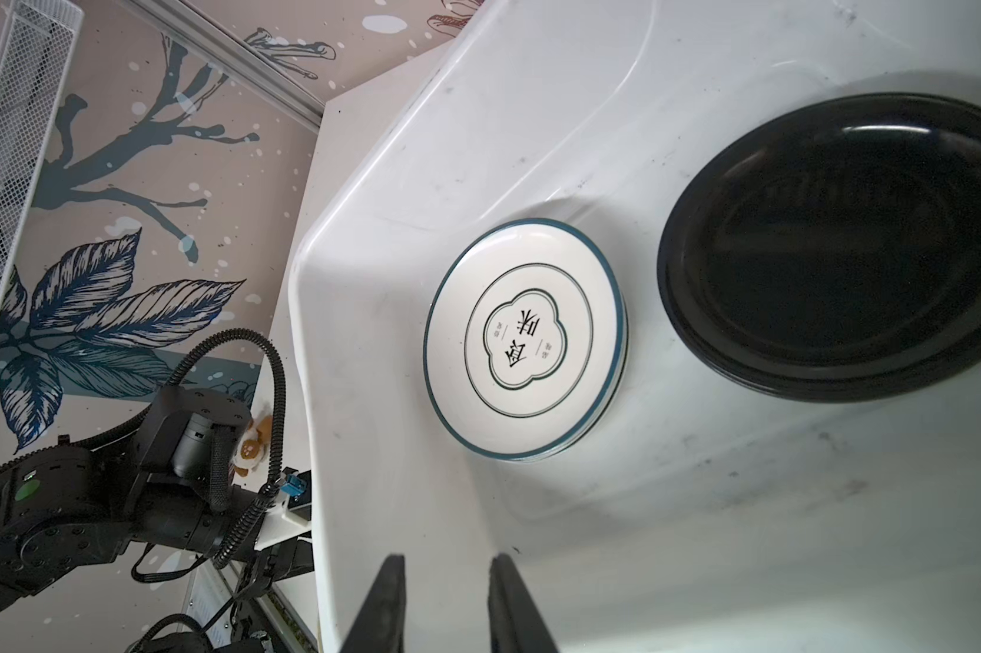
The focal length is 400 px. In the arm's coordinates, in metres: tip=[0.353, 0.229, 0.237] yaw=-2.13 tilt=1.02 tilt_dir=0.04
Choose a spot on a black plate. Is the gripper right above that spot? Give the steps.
Black plate: pixel (834, 268)
Spot straight below the gripper: (677, 516)
Gap right in the image ≈ 0.099 m
Gap up in the image ≈ 0.120 m
Image right, in the arm's axes = (cos(yaw), sin(yaw)) = (cos(-2.13), sin(-2.13)) = (-0.531, -0.848)
Image up, in the arm's axes = (-sin(yaw), cos(yaw)) = (0.848, -0.531)
Move = gap right × image right + gap up × image up = 0.099 × (-0.531, -0.848) + 0.120 × (0.848, -0.531) = (0.049, -0.148) m
Target = tip + move = (0.353, 0.229) + (0.049, -0.148) = (0.402, 0.081) m
Distance to move = √(0.049² + (-0.148)²) = 0.156 m
Lined up (within 0.02 m)? 0.156 ≥ 0.02, so no
